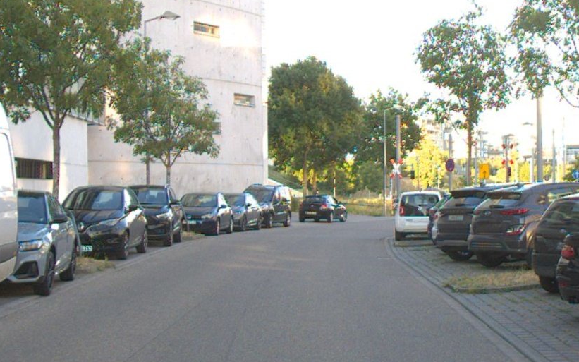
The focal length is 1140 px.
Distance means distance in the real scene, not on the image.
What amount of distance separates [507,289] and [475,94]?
16.7 m

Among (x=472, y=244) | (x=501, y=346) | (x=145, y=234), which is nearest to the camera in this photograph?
(x=501, y=346)

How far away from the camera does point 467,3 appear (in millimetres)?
34139

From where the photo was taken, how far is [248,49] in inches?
2361

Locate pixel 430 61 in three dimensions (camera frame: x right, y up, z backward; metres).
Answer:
(4.23, 3.43, -33.94)

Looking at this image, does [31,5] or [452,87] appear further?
[452,87]

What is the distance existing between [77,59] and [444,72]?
16.5m

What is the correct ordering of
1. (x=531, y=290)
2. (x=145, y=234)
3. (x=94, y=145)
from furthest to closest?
1. (x=94, y=145)
2. (x=145, y=234)
3. (x=531, y=290)

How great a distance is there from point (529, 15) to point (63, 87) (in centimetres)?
844

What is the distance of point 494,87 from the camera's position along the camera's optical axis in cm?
3434

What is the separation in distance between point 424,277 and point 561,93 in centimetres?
397

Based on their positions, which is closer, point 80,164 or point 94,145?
point 80,164

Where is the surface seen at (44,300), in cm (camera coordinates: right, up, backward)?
(-338, -157, -1586)

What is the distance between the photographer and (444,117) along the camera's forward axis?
3415cm

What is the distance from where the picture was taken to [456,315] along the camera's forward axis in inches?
553

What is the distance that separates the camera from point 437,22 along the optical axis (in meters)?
33.8

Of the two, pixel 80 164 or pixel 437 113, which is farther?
pixel 80 164

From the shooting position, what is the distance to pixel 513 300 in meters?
15.4

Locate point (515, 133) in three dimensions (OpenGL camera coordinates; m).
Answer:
(12.77, 2.54, -63.94)

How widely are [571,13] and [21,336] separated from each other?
10730mm

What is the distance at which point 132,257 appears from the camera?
83.3 ft

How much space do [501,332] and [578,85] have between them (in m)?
8.10

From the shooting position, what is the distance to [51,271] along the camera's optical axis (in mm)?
16451
